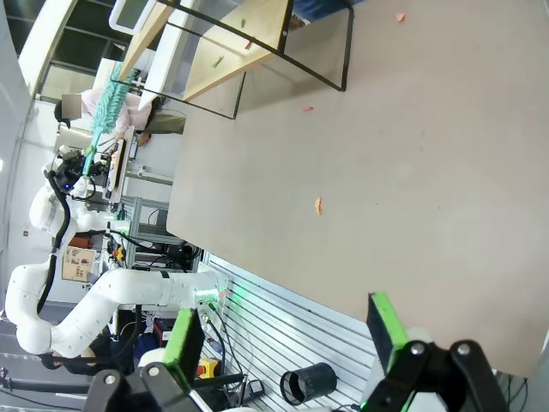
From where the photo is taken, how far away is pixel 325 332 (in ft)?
2.172

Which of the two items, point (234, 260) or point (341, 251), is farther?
point (234, 260)

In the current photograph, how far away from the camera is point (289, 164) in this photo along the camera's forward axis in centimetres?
62.0

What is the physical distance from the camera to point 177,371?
10.1cm

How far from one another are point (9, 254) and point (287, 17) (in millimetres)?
6672

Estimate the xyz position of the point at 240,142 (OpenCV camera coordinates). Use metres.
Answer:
(-0.090, -0.183, 0.789)

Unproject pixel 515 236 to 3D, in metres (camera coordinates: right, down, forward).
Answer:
(0.277, 0.028, 0.278)

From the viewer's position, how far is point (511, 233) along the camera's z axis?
28.4cm

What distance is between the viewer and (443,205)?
0.362 metres

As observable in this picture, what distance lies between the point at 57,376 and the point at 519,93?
4.652 m

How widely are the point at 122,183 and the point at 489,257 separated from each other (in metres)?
2.281

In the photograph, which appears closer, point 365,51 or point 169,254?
point 365,51

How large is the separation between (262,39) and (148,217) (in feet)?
10.414

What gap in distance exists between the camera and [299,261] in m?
0.562

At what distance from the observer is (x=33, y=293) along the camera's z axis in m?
0.651

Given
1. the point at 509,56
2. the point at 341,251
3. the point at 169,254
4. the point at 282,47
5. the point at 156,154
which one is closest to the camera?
the point at 509,56

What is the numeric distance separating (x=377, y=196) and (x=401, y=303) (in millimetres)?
162

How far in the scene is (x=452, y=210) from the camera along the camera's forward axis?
0.351m

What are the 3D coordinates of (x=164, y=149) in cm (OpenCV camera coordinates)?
(-167.8, -94.5, 440.8)

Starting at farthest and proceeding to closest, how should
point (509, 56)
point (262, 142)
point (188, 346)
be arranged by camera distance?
point (262, 142)
point (509, 56)
point (188, 346)

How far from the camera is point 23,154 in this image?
4139 millimetres

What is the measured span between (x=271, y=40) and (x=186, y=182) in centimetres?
70.5

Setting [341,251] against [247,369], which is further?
[247,369]
